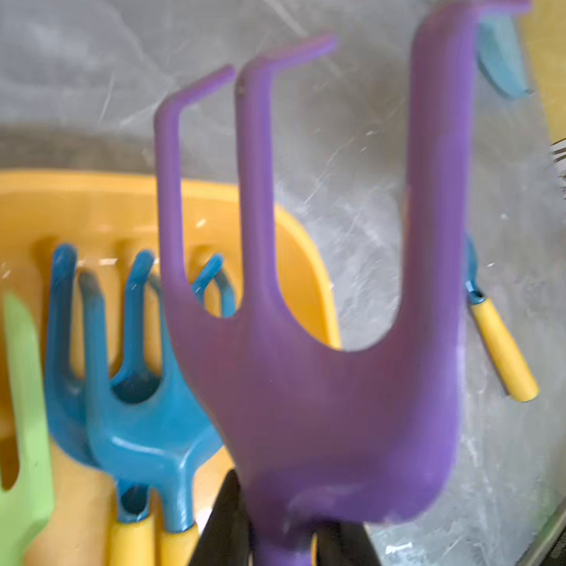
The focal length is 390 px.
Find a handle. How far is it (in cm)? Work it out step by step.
Pixel: (506, 355)
Opposite edges: (480, 303), (529, 401)
Span in pixels = sqrt((529 - 480)**2 + (401 - 303)**2) = 110 px
Real span ~ 9.9 cm
Depth = focal length * real span / span in pixels = 390 * 9.9 / 110 = 35.1 cm
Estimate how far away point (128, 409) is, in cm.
16.7
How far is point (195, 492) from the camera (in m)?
0.197
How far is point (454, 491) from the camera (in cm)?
31.3
